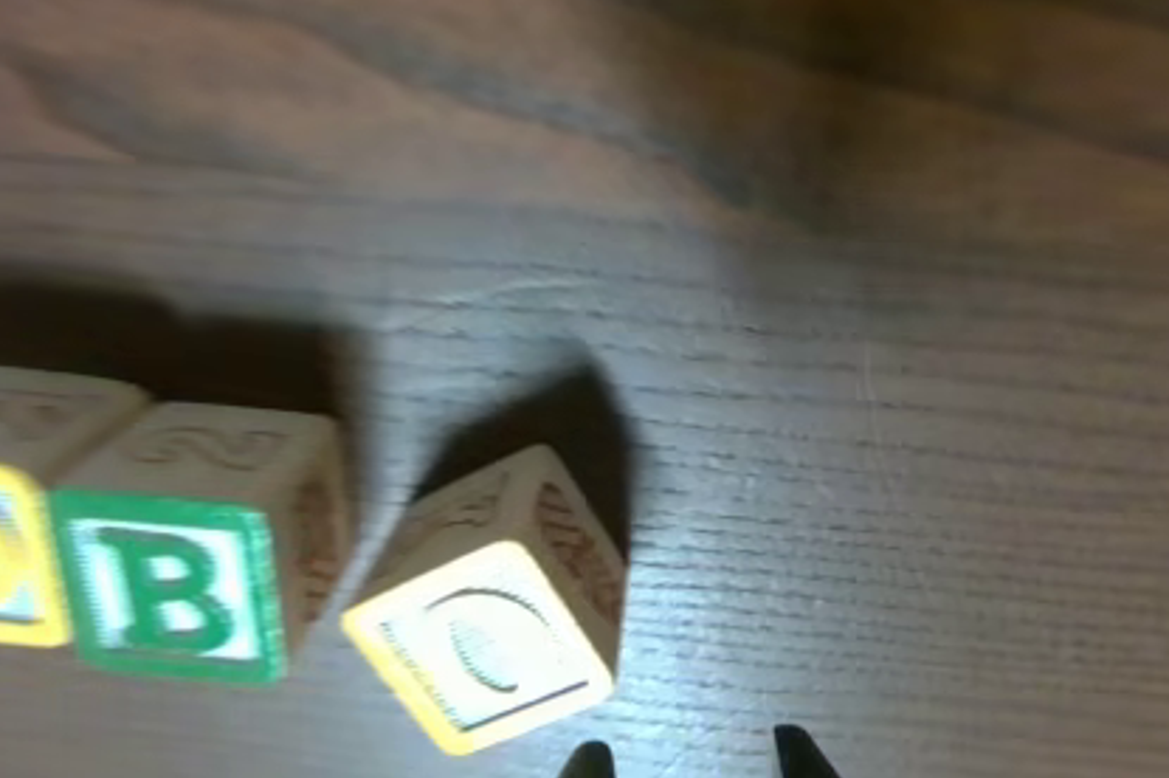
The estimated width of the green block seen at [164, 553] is 30 millimeters.
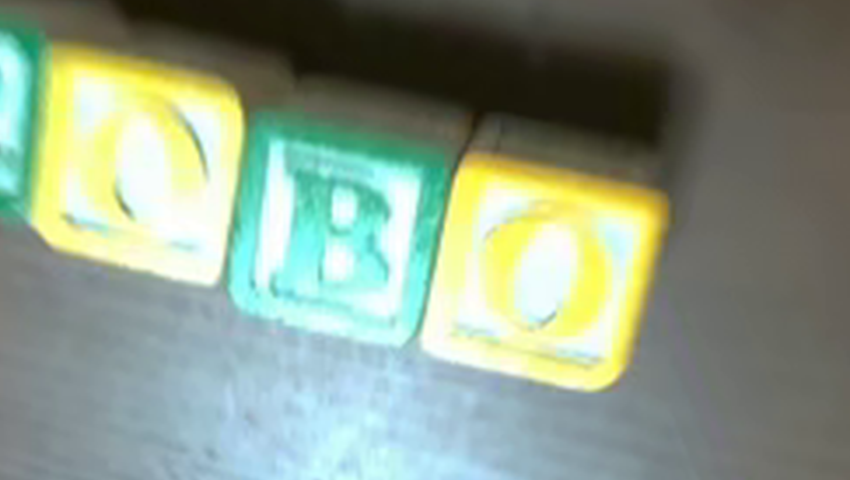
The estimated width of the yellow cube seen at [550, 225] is 29 millimeters.
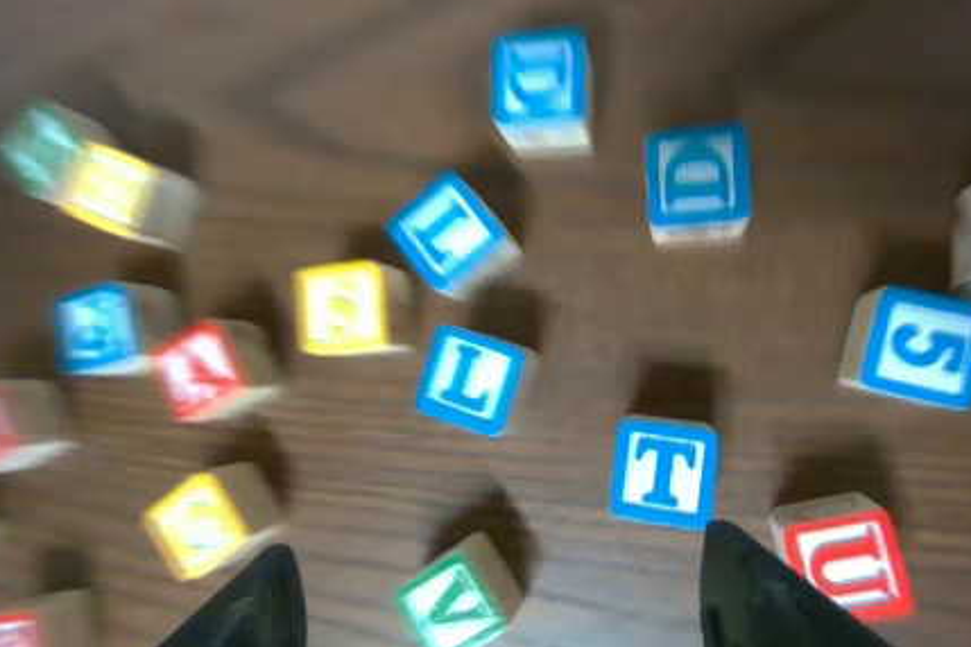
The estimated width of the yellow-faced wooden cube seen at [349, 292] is 38 millimeters.
